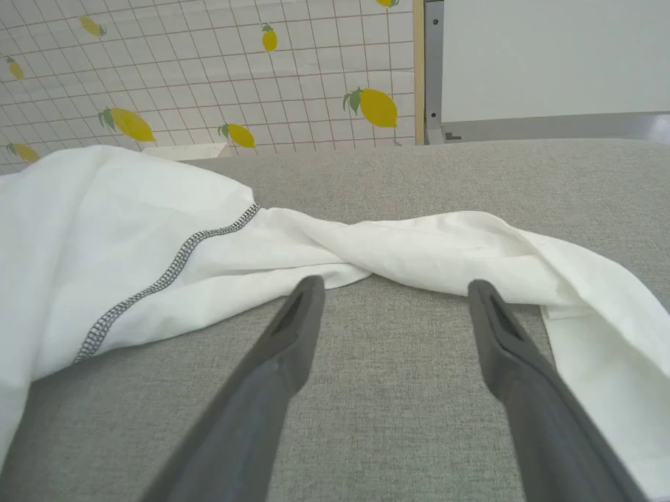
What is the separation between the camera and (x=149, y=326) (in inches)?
8.26

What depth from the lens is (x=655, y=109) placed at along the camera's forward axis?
837mm

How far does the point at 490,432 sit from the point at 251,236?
0.182 m

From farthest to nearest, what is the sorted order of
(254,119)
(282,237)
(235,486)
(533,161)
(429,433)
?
(254,119), (533,161), (282,237), (429,433), (235,486)

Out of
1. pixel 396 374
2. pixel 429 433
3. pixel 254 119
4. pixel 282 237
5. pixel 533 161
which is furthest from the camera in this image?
pixel 254 119

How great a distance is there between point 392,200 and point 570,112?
2.953 feet

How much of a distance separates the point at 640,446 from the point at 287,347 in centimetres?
16.4

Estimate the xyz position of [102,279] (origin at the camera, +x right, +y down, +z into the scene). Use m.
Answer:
(-0.127, 0.016, 0.215)

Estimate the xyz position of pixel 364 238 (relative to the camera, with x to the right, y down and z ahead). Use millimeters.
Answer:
(19, -8, 222)

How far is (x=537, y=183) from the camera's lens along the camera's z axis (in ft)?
0.909

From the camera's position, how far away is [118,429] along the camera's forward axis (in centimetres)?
17.8

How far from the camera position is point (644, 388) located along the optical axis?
149 mm

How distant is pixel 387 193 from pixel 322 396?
0.560 ft

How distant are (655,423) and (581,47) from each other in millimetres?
958

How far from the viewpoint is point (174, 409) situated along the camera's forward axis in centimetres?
17.9

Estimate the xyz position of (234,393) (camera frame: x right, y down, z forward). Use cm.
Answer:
(-1.7, 2.5, 6.5)

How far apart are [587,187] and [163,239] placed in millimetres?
312

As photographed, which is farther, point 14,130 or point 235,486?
point 14,130

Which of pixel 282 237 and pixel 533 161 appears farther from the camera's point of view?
pixel 533 161

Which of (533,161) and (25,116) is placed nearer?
(533,161)

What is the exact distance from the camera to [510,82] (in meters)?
0.863

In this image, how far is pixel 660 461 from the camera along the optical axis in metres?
0.130

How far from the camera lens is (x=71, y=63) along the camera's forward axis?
32.89 inches
